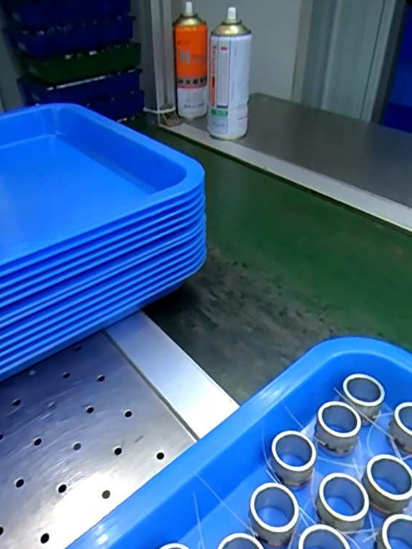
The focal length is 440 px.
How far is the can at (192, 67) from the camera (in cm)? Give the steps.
Opposite edges: (189, 1), (189, 119)
Physical size ≈ 21.2 cm
Size in pixels = 119 − 1 = 118 px
Depth = focal length × physical size ÷ size in pixels = 440 × 21.2 ÷ 118 = 79.1 cm
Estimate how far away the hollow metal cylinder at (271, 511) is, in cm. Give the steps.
Opposite edges: (273, 482), (273, 547)
Physical size ≈ 3.5 cm
Size in pixels = 547 − 482 = 65 px
Depth = focal length × physical size ÷ size in pixels = 440 × 3.5 ÷ 65 = 23.7 cm
